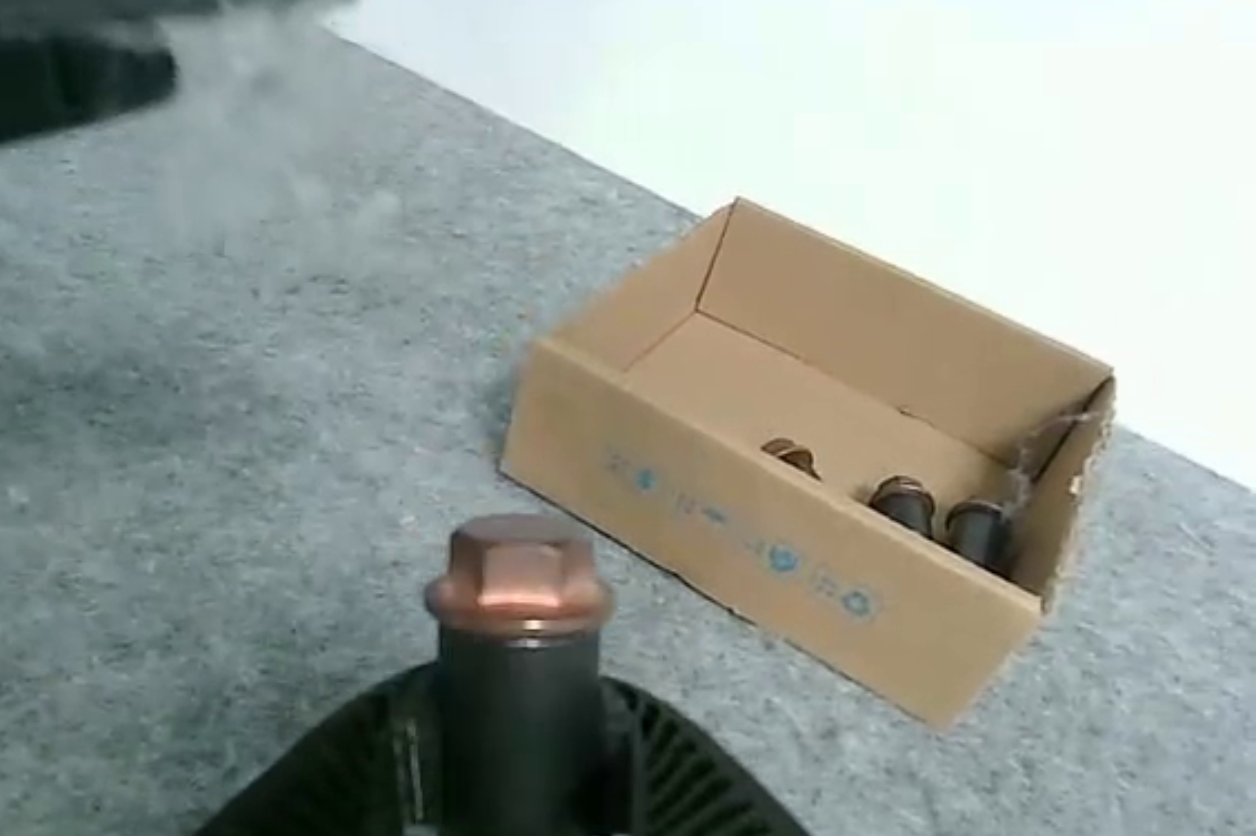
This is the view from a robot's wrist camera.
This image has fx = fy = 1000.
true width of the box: 15.2 centimeters.
